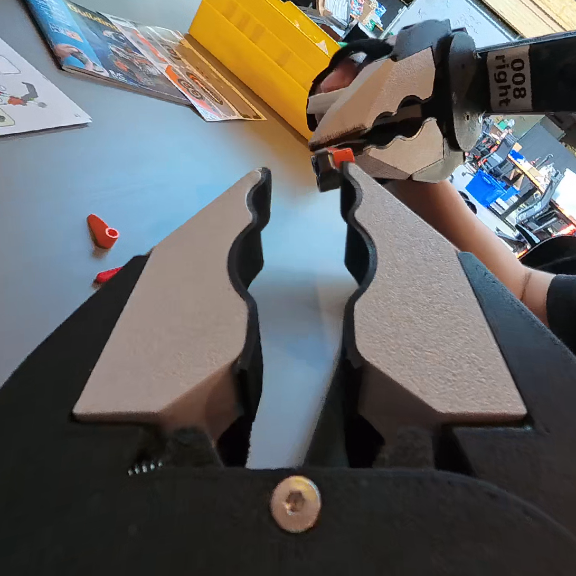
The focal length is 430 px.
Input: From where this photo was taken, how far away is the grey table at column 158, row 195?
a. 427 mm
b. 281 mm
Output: b.
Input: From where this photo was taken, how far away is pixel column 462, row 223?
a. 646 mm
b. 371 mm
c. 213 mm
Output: b.
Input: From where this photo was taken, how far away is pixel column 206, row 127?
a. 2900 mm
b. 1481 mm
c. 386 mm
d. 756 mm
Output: c.
